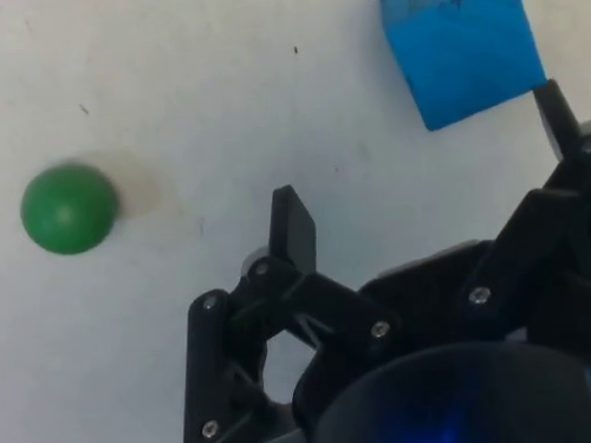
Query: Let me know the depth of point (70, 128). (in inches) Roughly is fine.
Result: The camera is 14 inches from point (70, 128).
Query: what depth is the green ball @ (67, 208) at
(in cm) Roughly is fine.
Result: It's about 34 centimeters away.
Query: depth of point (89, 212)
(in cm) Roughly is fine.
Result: The depth is 35 centimeters.
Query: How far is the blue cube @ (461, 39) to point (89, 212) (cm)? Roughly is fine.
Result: Just about 19 centimeters.
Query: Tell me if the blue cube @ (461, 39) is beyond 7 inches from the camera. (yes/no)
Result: yes
